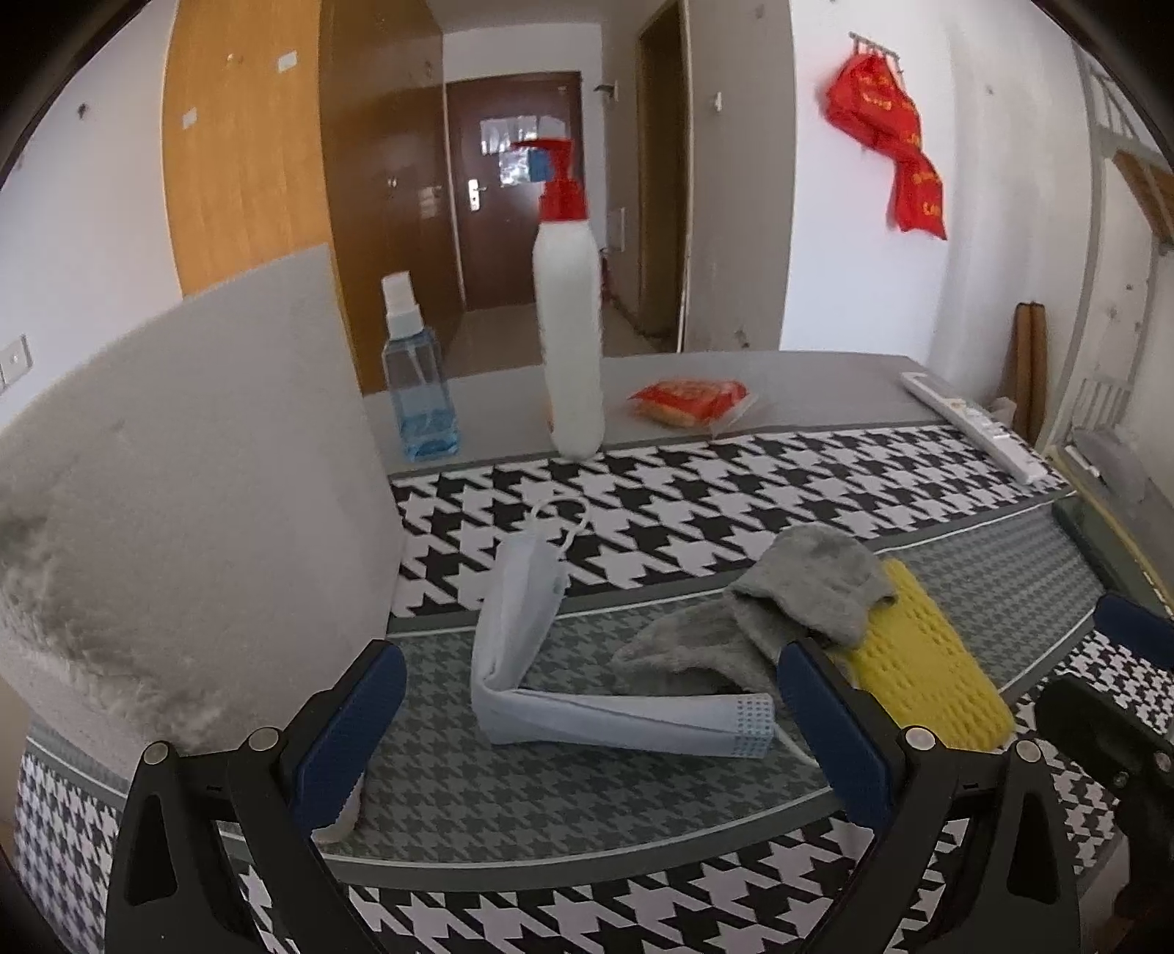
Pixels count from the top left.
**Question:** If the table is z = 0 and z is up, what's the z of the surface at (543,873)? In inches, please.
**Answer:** 0.0 inches.

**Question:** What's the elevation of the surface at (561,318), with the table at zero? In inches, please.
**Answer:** 3.7 inches.

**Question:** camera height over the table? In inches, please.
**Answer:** 6.4 inches.

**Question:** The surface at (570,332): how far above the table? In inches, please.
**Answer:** 3.3 inches.

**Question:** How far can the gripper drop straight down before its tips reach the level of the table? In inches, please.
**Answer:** 2.0 inches.

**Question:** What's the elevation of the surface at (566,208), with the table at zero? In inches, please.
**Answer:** 6.1 inches.

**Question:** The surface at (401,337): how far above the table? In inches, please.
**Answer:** 3.4 inches.

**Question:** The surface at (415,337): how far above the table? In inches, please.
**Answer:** 3.4 inches.

